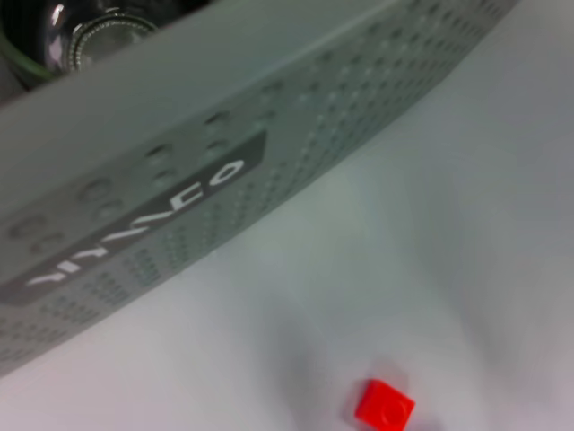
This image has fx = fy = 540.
Q: i need the depth for the point at 24,417
(Unit: inches) Leave out the unit.
A: 7.4
Q: depth from camera for the point at 557,167
(Unit: inches) Leave out the unit.
A: 9.4
Q: What's the depth to the point at 555,191 (inches)? Leave out the unit.
A: 9.3
Q: Camera-wise, the point at 195,221 or the point at 337,162, which is closer?
A: point at 195,221
